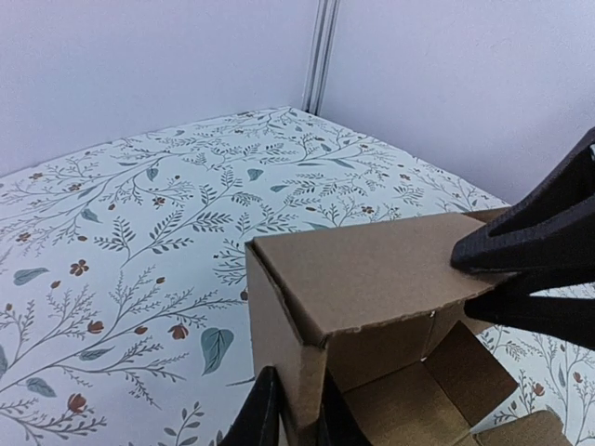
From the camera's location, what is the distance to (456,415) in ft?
0.476

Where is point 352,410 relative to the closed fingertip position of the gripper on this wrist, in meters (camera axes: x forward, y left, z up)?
(0.057, -0.031, -0.052)

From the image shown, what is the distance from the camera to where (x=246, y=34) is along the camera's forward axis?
1.552 feet

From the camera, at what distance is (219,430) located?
13.2cm

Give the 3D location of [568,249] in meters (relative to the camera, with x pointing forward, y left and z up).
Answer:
(0.061, -0.071, -0.008)

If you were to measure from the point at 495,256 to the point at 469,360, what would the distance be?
10.7cm

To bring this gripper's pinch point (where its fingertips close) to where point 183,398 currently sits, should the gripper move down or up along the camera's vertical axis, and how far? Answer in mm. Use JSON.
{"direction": "down", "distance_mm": 43}

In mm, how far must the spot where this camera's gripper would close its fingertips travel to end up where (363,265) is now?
44

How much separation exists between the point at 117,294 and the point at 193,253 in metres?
0.069

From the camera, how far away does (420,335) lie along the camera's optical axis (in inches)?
6.51

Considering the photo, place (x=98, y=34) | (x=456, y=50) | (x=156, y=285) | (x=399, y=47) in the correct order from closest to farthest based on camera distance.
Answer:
1. (x=156, y=285)
2. (x=98, y=34)
3. (x=456, y=50)
4. (x=399, y=47)

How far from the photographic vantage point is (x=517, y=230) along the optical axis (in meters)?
0.080

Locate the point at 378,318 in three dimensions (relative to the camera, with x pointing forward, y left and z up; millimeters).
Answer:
(68, -19, -23)

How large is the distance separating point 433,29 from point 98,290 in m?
0.600

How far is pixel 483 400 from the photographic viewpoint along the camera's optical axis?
137 millimetres

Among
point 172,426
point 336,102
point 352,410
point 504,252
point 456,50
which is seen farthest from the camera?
point 336,102

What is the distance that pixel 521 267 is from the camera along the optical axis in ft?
0.244

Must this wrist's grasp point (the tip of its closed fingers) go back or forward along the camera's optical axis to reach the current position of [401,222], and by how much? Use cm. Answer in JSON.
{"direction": "forward", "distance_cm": 3.9}

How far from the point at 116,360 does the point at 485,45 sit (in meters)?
0.609

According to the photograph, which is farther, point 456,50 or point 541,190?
point 456,50

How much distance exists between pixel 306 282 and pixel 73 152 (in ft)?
1.363

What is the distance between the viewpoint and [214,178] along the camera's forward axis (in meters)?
0.338

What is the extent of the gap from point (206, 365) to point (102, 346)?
0.216ft

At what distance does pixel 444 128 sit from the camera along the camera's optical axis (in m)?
0.509

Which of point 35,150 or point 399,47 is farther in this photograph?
point 399,47

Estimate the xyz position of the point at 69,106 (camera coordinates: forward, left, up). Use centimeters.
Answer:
(31.9, 28.9, 14.3)

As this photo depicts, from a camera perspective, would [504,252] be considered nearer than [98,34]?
Yes
